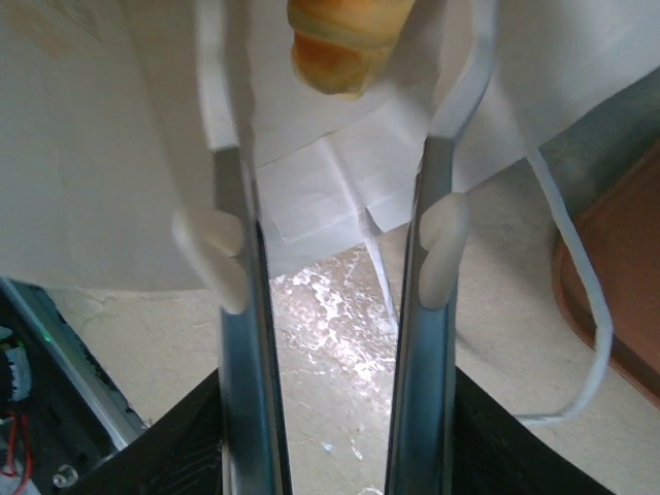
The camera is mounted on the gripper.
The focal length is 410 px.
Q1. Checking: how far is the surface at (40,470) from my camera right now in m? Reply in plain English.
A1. Roughly 0.276 m.

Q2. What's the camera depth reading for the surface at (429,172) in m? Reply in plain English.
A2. I'd estimate 0.087 m.

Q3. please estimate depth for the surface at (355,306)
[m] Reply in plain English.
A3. Depth: 0.201 m.

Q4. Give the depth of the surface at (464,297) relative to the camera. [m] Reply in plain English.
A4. Roughly 0.184 m from the viewpoint.

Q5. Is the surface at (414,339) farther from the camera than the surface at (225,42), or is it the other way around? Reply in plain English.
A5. I'd go with the surface at (225,42).

